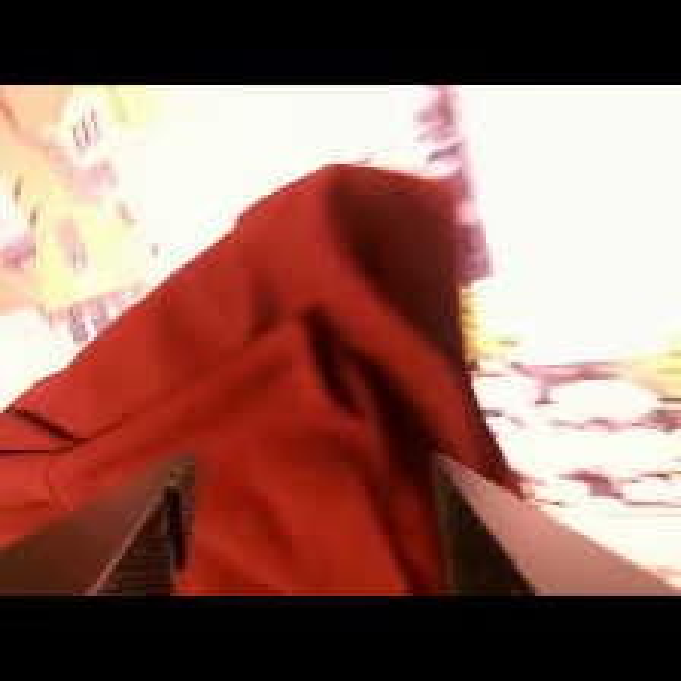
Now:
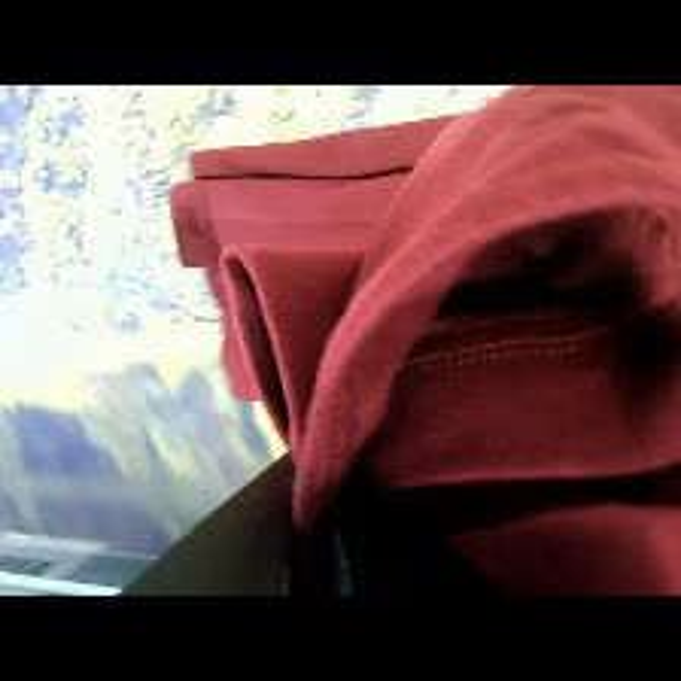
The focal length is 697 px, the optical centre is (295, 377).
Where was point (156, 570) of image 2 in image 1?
on the gripper
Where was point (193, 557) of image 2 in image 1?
on the gripper
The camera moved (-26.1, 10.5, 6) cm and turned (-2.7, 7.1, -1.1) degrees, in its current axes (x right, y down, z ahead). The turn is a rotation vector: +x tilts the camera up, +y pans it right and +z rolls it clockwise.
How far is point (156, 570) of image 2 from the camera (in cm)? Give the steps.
In image 1: it moves with the camera, so can't triangulate
Estimated depth ≈ 10.7 cm
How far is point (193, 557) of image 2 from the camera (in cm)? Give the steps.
In image 1: it moves with the camera, so can't triangulate
Estimated depth ≈ 11.1 cm
